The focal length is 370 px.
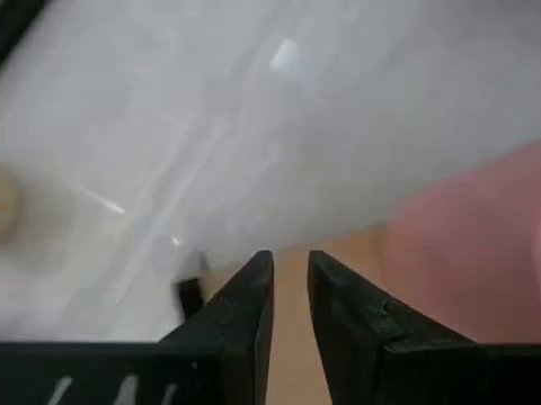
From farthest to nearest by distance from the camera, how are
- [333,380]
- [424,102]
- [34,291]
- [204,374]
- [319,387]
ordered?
1. [424,102]
2. [34,291]
3. [319,387]
4. [333,380]
5. [204,374]

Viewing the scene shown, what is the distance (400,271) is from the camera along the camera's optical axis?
0.585 ft

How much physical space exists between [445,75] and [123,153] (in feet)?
1.029

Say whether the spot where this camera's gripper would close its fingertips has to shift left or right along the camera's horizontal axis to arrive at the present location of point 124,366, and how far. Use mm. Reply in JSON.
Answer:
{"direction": "left", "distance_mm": 22}

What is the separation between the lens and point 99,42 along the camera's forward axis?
306 mm

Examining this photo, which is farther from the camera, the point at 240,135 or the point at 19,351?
the point at 240,135

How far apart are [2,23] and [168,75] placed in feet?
0.425

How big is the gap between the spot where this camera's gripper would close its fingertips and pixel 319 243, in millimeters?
74

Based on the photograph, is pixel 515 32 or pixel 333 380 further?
pixel 515 32

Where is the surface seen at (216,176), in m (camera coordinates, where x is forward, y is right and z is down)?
(0.319, -0.047, -0.023)

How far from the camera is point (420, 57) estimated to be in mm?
358

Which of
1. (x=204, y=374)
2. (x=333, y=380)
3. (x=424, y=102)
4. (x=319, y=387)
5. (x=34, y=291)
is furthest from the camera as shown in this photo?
(x=424, y=102)

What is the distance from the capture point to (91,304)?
295 mm

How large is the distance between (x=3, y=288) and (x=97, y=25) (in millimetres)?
231

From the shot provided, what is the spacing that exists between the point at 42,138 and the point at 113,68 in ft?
0.274

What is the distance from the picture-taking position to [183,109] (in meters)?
0.316

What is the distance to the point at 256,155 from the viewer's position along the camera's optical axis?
1.068 feet

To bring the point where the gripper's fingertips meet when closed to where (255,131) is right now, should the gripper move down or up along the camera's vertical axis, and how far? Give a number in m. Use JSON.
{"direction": "up", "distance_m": 0.084}

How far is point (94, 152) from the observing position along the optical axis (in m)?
0.302

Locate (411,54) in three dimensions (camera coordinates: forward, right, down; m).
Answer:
(0.356, 0.137, -0.144)

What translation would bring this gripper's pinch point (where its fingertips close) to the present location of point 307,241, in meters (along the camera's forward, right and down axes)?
(0.220, 0.025, 0.015)

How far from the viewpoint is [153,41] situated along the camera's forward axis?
314 millimetres

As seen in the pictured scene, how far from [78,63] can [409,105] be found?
0.988 ft

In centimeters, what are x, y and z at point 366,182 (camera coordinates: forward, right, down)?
(34.2, 9.0, -1.8)

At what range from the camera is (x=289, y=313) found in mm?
174

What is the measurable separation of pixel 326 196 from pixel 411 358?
0.288 m

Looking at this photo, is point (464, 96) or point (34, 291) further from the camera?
point (464, 96)
